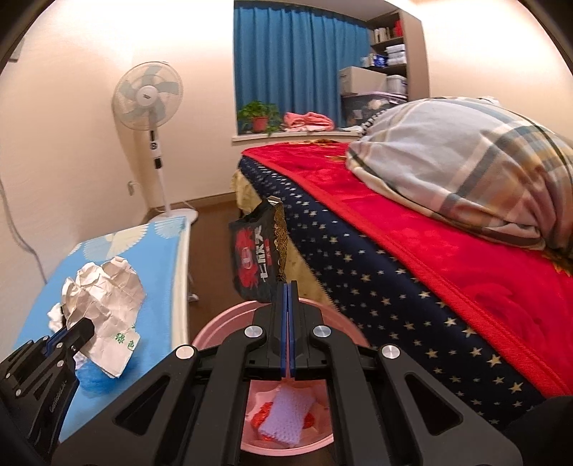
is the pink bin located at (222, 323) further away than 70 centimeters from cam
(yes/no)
No

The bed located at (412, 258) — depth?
21.1 centimeters

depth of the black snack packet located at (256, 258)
15.0 centimeters

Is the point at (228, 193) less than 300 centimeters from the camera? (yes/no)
Yes

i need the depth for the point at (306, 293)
42.4 centimeters

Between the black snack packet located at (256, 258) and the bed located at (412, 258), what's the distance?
16.9 centimeters

